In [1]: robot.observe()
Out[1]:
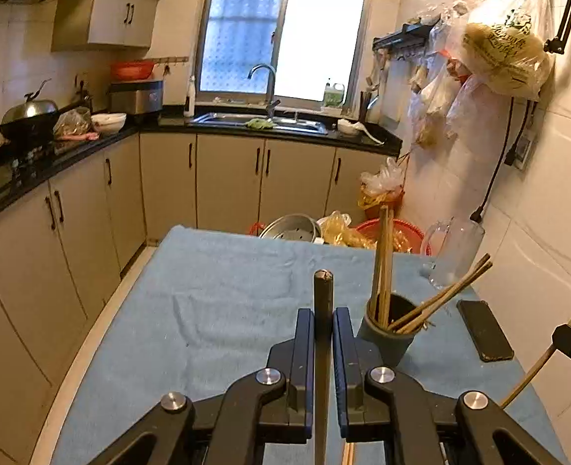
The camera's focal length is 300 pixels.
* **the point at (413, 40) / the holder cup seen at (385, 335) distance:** 1.5 meters
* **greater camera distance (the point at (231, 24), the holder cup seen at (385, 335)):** the point at (231, 24)
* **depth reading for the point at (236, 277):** 0.6 meters
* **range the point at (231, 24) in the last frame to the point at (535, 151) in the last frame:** 2.1 meters
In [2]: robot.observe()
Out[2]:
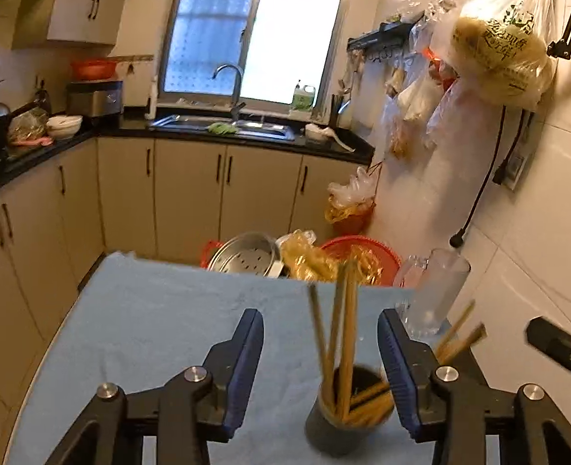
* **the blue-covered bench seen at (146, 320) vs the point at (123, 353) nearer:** the point at (123, 353)
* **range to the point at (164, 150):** 1.4 meters
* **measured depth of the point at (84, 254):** 1.4 meters
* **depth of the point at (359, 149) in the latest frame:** 1.5 meters
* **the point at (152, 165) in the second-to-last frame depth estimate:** 1.6 meters
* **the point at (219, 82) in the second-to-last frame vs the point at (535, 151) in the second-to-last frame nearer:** the point at (535, 151) in the second-to-last frame
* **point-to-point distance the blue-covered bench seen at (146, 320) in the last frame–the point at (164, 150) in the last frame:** 1.1 meters
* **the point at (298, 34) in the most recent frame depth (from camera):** 1.7 meters
